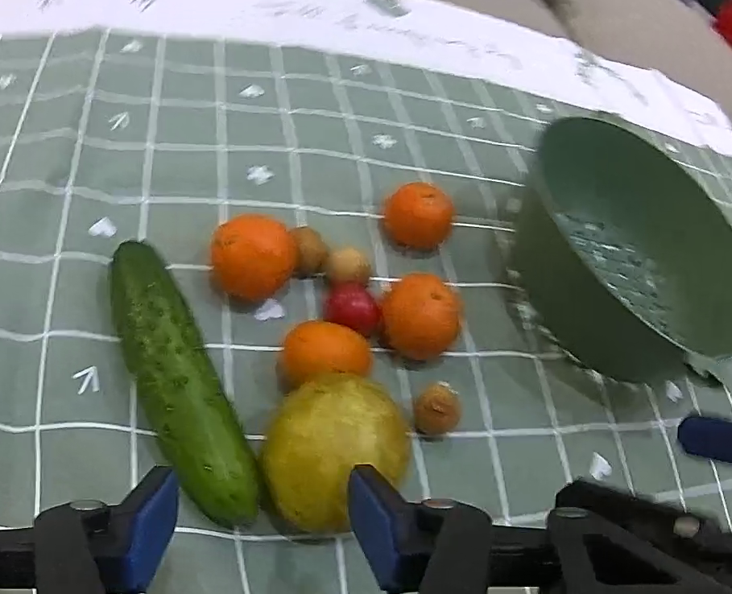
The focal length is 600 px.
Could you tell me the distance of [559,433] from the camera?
339 millimetres

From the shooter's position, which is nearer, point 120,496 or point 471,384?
point 120,496

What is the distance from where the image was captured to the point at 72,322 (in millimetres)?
280

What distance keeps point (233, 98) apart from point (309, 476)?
300 millimetres

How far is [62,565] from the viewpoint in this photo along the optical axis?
7.3cm

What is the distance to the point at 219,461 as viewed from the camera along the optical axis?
0.24 metres

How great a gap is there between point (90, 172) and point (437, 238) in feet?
0.72

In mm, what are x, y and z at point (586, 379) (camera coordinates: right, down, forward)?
(144, 51, 369)

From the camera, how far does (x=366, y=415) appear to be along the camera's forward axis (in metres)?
0.24

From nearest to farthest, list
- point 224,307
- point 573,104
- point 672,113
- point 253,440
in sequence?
point 253,440 < point 224,307 < point 573,104 < point 672,113

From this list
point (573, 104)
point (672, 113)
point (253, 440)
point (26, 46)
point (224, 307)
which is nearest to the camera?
point (253, 440)

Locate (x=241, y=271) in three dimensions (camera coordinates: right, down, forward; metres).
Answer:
(-0.063, -0.013, 0.300)

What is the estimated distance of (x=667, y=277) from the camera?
17.18 inches

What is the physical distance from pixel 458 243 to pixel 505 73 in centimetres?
27.0

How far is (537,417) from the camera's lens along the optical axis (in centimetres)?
34.1

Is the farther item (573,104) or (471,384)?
(573,104)

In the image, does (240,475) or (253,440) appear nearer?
(240,475)

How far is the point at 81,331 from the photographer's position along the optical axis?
279 millimetres

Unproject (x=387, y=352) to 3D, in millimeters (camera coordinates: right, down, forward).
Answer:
(12, 30, 333)

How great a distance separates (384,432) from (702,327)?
0.30m

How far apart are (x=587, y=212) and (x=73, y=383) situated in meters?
0.38

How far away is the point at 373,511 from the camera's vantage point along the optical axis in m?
0.12

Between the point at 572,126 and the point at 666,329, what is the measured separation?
0.17m
